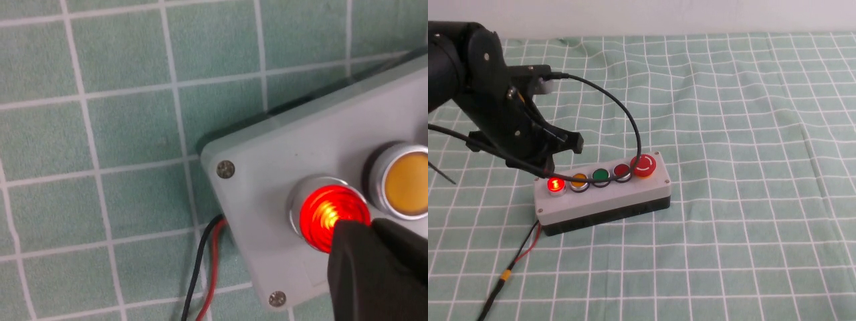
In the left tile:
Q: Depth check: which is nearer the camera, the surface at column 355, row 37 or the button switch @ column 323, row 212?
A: The button switch @ column 323, row 212
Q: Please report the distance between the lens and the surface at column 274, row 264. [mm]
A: About 157 millimeters
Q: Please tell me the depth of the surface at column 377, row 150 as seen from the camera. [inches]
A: About 6.0 inches
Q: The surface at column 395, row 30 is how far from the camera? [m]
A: About 0.215 meters
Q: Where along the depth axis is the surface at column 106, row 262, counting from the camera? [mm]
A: About 219 millimeters
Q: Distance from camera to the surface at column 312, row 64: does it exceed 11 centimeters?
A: Yes
